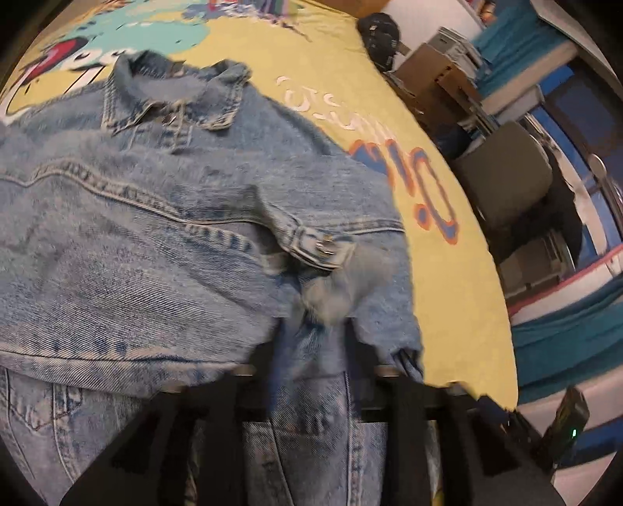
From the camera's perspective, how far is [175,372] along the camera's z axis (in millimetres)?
107

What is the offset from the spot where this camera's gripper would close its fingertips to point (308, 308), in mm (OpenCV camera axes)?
(-2, -3, 29)

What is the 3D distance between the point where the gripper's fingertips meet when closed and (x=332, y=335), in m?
0.040

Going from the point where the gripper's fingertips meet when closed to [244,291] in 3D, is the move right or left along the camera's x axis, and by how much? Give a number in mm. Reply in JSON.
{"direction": "left", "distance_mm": 43}

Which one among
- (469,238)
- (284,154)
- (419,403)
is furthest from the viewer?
(469,238)

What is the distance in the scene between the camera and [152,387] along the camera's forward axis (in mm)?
95

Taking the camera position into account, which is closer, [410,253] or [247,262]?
[247,262]

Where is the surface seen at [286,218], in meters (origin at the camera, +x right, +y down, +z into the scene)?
(-0.017, -0.031, 0.167)

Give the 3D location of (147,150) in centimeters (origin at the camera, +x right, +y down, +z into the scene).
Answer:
(-13.7, -9.4, 15.0)

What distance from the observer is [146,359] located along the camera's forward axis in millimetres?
100

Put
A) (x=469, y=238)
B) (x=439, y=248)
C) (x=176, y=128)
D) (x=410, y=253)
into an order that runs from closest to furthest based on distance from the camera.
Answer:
(x=176, y=128) < (x=410, y=253) < (x=439, y=248) < (x=469, y=238)

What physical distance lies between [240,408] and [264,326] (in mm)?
84

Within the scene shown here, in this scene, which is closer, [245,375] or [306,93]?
[245,375]

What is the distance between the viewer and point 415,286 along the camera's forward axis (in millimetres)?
266

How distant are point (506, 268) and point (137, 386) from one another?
5.777 feet

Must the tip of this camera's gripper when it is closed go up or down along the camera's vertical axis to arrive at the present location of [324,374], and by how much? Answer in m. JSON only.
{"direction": "down", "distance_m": 0.046}

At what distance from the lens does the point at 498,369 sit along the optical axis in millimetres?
334

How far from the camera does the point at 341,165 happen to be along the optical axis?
0.814 feet

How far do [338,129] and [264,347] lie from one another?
1.116 feet

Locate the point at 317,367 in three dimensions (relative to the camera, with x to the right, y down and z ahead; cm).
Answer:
(0.4, 7.4, 15.9)

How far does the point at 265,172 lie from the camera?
207 mm

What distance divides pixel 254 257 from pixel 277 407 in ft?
0.341

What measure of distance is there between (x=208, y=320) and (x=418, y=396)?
0.116 metres

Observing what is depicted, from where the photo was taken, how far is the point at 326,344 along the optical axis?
163 mm

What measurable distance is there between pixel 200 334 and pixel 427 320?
9.64 inches

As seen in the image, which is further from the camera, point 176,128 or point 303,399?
point 176,128

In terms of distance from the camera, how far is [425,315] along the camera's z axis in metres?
0.258
